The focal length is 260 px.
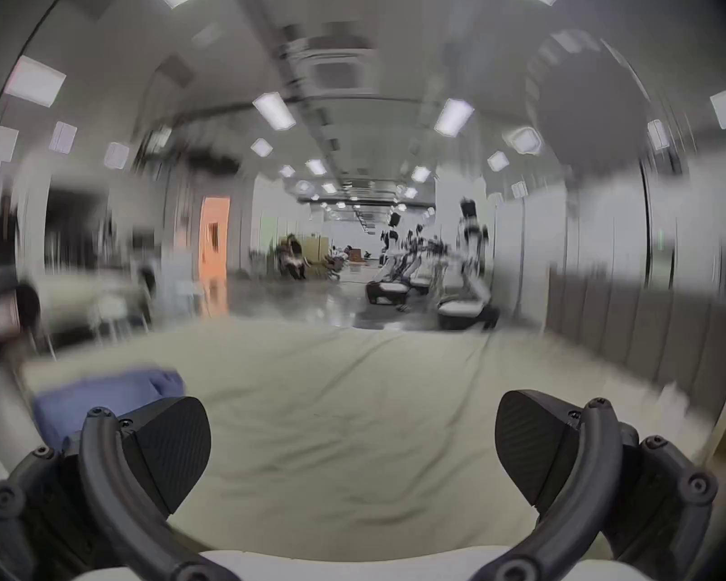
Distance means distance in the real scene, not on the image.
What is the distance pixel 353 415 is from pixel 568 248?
2.960 meters

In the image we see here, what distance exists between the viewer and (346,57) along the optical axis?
2369 millimetres

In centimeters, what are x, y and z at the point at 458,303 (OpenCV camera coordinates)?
(108.3, 15.6, 281.1)

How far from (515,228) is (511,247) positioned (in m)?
0.346

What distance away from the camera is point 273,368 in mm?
851

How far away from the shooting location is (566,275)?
3.480ft

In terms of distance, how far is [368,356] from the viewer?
3.196 ft

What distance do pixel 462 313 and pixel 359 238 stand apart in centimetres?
421.6

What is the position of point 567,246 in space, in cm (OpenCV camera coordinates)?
(230.0, -44.8, 227.5)

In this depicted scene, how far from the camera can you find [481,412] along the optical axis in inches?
21.17

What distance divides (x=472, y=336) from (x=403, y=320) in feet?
7.895

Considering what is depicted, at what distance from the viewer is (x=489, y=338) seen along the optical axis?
1066 mm

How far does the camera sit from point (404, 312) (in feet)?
13.165

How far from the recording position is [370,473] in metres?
0.382

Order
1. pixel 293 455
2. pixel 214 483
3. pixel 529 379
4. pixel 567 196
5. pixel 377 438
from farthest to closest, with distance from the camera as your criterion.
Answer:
pixel 567 196 > pixel 529 379 > pixel 377 438 > pixel 293 455 > pixel 214 483

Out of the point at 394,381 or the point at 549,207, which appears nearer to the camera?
the point at 394,381

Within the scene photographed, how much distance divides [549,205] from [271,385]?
341.6 centimetres

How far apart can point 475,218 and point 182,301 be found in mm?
3480

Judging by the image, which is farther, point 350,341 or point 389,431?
point 350,341

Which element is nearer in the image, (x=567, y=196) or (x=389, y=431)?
(x=389, y=431)

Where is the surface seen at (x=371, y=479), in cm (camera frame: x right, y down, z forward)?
(1.8, 32.4, 36.6)

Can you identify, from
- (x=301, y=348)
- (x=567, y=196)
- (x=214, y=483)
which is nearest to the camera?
(x=214, y=483)

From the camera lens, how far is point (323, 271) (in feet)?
20.101
